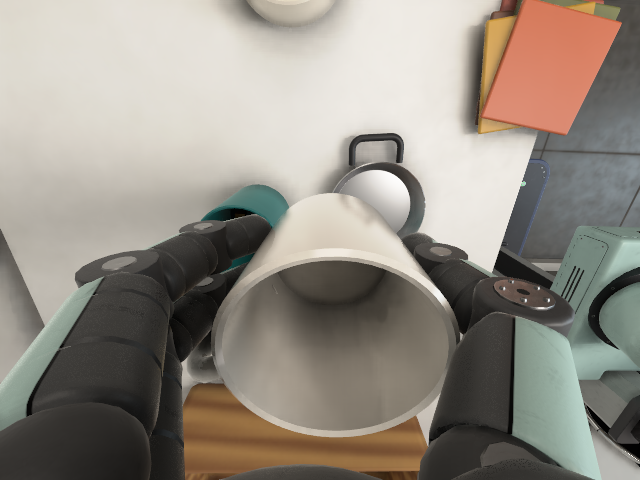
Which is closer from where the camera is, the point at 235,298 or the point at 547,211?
the point at 235,298

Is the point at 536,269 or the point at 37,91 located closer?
the point at 37,91

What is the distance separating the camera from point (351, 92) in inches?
13.95

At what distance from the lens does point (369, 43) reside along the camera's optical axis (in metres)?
0.334

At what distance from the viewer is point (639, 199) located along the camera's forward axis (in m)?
1.401

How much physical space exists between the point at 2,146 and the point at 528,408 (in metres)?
0.615

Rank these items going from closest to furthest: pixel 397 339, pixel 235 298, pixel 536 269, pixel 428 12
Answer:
pixel 235 298 < pixel 397 339 < pixel 428 12 < pixel 536 269

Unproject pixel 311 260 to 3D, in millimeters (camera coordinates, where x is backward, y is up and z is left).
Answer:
(-77, -6, 3)

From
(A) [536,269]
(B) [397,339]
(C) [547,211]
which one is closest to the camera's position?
(B) [397,339]

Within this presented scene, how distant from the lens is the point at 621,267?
1.434ft

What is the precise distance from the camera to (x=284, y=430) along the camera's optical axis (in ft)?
1.537

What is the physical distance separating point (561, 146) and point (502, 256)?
740 millimetres

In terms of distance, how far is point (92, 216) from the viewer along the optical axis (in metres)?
0.410

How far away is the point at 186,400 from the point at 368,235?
0.612m

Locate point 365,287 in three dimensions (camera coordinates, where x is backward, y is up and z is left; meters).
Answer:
(-0.179, -0.033, -0.032)

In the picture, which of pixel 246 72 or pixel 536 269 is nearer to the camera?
pixel 246 72

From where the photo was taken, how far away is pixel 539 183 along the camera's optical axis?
3.574 ft

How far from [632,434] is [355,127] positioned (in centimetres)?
79.6

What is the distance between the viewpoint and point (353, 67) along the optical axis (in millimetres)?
343

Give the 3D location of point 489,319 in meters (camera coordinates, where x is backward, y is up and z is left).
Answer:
(-0.078, -0.024, -0.052)

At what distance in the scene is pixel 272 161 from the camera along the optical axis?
15.19 inches

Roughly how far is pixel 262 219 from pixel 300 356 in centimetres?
7.8

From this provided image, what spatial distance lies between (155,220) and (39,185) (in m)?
0.171
